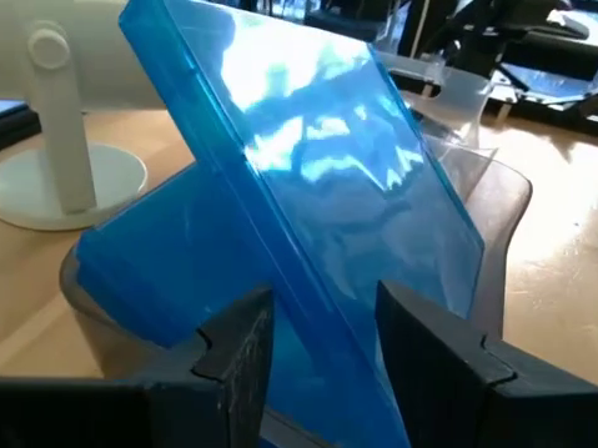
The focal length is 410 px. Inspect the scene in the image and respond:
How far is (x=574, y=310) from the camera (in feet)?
0.88

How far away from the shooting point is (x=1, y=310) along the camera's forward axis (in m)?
0.19

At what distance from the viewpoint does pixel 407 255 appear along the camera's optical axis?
158mm

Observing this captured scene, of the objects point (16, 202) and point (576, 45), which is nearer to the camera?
point (16, 202)

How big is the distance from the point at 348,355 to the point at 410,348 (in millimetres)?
28

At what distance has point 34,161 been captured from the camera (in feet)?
0.93

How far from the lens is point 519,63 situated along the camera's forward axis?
822mm

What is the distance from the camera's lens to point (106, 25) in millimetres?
196

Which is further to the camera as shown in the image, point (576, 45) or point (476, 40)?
point (576, 45)

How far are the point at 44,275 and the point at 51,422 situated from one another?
0.21 meters

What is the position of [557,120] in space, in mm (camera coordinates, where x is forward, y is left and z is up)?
(576, -357, 143)

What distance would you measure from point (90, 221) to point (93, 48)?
105 millimetres

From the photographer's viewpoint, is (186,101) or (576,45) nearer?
(186,101)

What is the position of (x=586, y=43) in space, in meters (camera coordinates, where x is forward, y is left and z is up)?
(0.800, -0.547, 0.345)

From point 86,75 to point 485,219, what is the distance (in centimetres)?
30.9

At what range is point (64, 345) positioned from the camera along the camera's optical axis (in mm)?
182

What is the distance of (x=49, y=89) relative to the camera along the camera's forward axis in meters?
0.19
